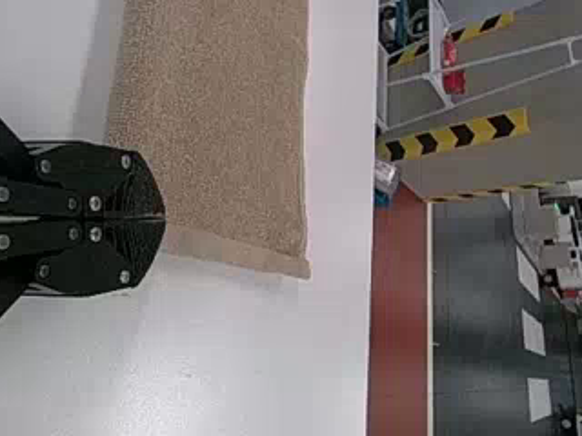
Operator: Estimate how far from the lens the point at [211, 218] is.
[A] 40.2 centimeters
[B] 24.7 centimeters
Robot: [B] 24.7 centimeters
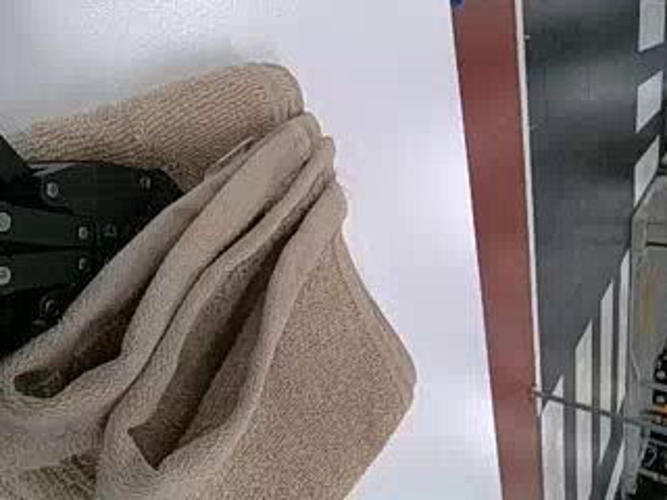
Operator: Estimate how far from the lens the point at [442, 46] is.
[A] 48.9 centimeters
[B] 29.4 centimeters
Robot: [B] 29.4 centimeters
